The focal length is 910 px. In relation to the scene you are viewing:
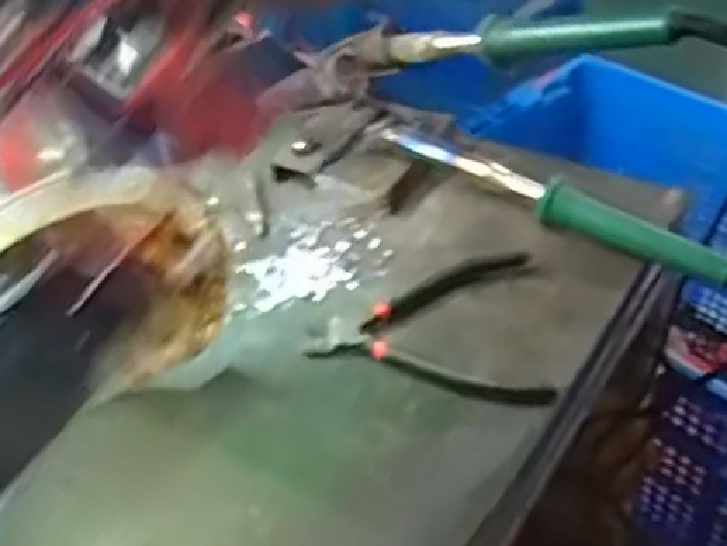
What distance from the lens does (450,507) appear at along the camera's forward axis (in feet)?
1.555

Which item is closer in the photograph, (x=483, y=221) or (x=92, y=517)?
(x=92, y=517)

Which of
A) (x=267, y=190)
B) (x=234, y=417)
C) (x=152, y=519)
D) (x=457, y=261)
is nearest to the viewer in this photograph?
(x=152, y=519)

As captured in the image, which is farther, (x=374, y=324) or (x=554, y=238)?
(x=554, y=238)

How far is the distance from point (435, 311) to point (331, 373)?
8.2 centimetres

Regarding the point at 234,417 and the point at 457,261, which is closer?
the point at 234,417

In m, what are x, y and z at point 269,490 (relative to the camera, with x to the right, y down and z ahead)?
(-0.050, 0.114, 0.478)

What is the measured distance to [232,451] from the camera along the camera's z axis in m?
0.500

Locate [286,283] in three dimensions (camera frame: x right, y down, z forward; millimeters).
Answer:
(-52, 7, 607)

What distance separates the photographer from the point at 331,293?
59.9cm

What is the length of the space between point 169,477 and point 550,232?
0.301m

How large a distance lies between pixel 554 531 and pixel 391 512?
400 millimetres

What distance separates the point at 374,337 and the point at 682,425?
0.409 metres

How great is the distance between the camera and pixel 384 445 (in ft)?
1.625

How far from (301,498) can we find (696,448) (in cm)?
49.1

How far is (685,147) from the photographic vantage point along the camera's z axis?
1127mm

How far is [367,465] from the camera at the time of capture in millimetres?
487

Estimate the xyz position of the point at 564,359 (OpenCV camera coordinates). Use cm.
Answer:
(11.6, 5.0, 53.3)

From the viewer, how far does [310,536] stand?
1.499ft

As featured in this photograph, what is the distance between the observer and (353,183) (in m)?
0.670

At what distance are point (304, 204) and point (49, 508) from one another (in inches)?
11.75

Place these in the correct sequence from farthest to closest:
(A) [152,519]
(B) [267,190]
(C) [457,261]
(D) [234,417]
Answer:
(B) [267,190] > (C) [457,261] > (D) [234,417] > (A) [152,519]

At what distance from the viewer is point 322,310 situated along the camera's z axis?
1.919 feet
